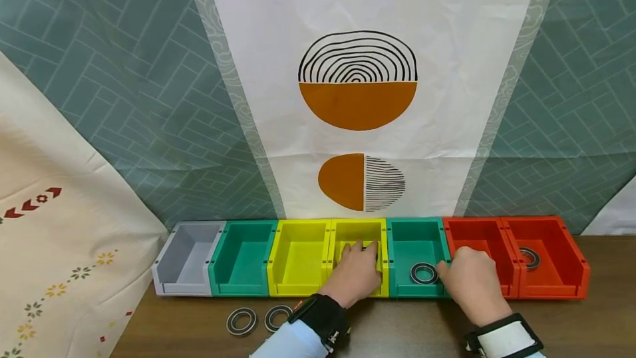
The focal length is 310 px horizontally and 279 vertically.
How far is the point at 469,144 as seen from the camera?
17.94 inches

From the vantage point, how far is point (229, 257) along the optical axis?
634 mm

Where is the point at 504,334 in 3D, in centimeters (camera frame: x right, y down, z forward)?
(22.1, 20.6, 34.2)

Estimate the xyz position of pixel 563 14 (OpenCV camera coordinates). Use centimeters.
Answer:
(26.3, -19.5, 32.8)

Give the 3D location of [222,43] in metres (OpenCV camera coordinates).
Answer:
(-0.106, -0.169, 0.379)

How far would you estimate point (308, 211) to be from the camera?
616 millimetres

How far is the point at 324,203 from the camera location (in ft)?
1.944

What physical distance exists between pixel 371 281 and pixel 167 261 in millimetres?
390

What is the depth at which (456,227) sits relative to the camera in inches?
22.64

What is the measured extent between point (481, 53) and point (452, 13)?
0.064 m

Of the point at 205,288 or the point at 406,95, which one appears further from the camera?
the point at 205,288

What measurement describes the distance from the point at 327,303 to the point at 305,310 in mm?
32

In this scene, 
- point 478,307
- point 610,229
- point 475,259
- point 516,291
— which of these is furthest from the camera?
point 610,229

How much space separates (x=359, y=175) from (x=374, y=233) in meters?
0.163

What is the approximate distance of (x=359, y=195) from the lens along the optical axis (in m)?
0.561

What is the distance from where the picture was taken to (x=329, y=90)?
424 millimetres

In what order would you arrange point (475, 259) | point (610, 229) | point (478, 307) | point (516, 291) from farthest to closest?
point (610, 229) > point (516, 291) > point (475, 259) > point (478, 307)

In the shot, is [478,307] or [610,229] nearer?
[478,307]

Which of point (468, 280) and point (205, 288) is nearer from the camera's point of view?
point (468, 280)

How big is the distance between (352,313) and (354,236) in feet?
0.550

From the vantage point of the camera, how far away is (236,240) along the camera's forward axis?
0.658 meters

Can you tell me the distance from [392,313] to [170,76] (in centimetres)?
51.3

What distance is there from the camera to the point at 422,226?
64.0 cm
